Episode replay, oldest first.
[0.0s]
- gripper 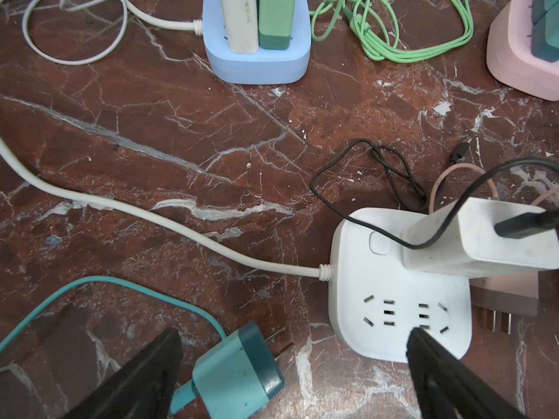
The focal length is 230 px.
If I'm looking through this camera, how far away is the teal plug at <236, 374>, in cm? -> 14.5
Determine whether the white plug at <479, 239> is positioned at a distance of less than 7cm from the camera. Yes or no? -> No
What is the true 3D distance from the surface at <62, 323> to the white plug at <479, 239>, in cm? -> 27.1
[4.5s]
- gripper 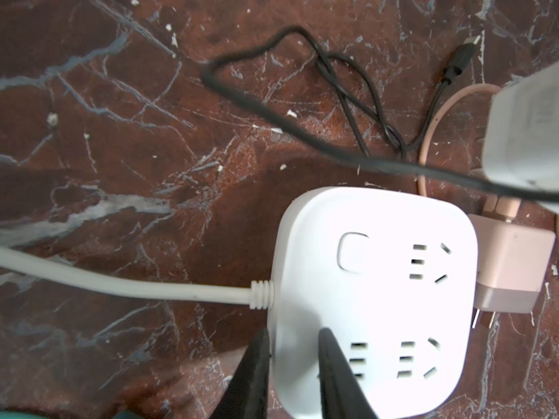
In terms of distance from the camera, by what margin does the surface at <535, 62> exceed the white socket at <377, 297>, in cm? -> 4.7
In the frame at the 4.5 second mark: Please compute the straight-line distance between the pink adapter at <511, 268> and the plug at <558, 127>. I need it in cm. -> 9.4
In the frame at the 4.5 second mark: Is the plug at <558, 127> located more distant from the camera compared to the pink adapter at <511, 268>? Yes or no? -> No
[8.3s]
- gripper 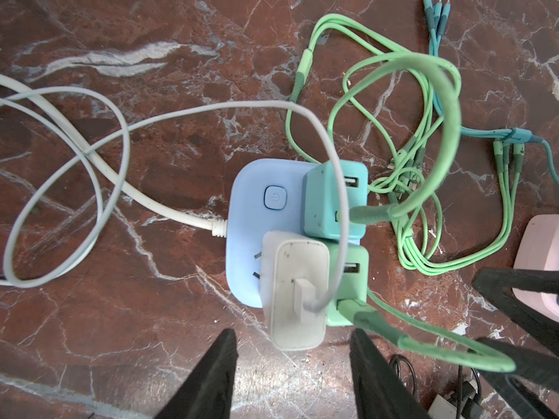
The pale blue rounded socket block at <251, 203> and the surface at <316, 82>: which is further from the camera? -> surface at <316, 82>
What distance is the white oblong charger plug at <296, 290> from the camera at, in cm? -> 10.3
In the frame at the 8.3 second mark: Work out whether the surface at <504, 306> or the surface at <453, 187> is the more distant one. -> surface at <453, 187>
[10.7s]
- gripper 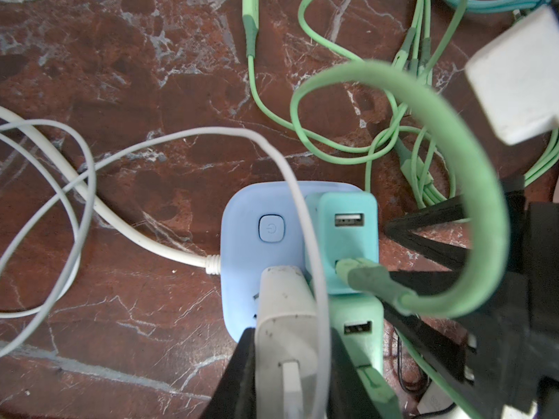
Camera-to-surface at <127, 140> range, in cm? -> 16.3
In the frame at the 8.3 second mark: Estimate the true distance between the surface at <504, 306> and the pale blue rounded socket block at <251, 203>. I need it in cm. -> 16.6
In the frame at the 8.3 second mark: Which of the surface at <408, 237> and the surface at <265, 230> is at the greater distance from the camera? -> surface at <408, 237>
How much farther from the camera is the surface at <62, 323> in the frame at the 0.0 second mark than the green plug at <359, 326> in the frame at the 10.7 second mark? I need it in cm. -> 7.5
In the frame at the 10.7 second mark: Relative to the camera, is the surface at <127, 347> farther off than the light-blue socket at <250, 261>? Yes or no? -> Yes
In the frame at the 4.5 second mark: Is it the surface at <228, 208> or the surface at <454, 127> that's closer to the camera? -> surface at <228, 208>
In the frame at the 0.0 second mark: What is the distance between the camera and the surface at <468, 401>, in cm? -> 5.9
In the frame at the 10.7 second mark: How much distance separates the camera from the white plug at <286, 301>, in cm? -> 9.3
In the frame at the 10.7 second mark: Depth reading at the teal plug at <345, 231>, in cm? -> 10.1
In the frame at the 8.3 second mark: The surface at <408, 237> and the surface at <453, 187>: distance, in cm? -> 8.0
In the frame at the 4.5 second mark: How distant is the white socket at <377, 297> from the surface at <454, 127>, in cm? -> 11.2
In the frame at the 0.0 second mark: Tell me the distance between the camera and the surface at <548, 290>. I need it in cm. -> 19.4
